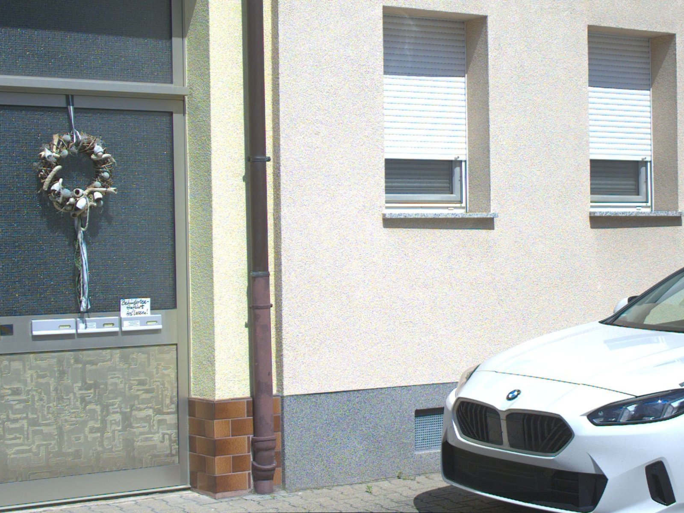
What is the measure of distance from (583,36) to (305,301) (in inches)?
110

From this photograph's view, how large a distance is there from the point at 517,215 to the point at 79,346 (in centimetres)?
301

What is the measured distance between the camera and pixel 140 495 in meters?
8.50

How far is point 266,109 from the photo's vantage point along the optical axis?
27.6 feet

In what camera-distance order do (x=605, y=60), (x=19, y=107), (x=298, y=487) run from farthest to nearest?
(x=605, y=60)
(x=298, y=487)
(x=19, y=107)

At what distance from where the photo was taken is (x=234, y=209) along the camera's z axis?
843 centimetres

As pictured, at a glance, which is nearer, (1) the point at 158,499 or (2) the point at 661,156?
(1) the point at 158,499

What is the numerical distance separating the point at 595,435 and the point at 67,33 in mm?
3654

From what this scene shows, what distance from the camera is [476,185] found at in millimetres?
9642

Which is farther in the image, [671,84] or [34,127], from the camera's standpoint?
[671,84]

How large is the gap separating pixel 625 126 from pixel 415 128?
71.4 inches

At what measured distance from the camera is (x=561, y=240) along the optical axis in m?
9.70

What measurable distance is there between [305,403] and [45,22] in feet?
8.60

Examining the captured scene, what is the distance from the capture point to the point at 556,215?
31.9 ft

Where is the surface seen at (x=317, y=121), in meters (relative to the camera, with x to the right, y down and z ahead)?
(-0.14, -0.80, 8.69)

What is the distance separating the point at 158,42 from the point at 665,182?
388 cm

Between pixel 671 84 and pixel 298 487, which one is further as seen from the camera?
pixel 671 84

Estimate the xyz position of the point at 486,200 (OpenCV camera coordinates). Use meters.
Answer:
(0.95, -0.37, 9.56)

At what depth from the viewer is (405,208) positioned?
9.38 metres

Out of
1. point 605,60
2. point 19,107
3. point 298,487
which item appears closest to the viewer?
point 19,107

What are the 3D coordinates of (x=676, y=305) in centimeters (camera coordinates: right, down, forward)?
(204, 30, 890)

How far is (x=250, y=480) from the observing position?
8448 mm

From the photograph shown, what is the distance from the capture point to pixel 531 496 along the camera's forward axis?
715 cm
